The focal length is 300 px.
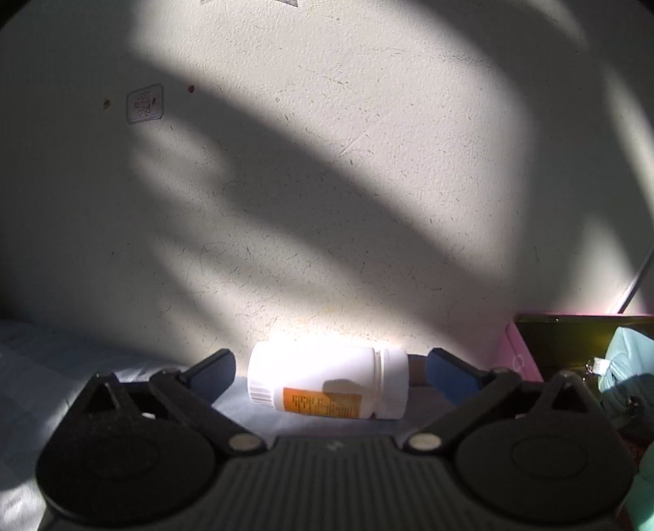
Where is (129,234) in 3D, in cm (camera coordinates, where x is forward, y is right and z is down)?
(19.8, -16.1, -3.9)

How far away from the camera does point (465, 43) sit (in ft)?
0.40

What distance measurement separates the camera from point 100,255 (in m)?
0.21

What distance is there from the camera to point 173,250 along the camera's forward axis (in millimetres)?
201

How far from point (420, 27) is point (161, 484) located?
214 mm

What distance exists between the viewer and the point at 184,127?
6.30 inches

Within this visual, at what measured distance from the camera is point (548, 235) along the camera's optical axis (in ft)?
0.55

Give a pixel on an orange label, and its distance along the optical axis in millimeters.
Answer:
(322, 403), 119 millimeters

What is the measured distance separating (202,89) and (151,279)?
0.15 meters

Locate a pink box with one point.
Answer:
(527, 351)

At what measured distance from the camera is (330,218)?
0.594 feet

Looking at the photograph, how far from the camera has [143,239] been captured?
0.654 ft

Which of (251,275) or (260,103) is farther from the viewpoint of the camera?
(251,275)

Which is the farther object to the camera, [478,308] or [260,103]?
[478,308]

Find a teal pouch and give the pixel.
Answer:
(626,368)

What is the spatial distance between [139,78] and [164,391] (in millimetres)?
206

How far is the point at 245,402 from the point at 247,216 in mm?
127

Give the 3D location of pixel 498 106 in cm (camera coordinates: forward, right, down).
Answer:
(13.7, 9.5, -10.3)

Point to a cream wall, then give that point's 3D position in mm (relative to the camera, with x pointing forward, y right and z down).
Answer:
(327,184), at (172, -4, -58)

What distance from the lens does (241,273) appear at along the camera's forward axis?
0.669ft

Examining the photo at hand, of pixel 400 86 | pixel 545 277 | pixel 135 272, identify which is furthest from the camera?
pixel 135 272
